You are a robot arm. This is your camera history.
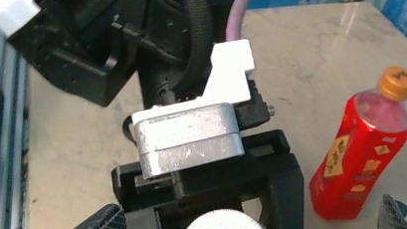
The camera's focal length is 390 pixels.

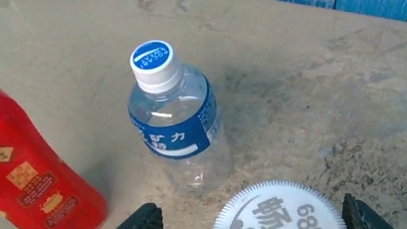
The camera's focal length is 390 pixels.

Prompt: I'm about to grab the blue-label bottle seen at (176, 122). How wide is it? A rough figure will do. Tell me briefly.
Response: Just about 6cm.

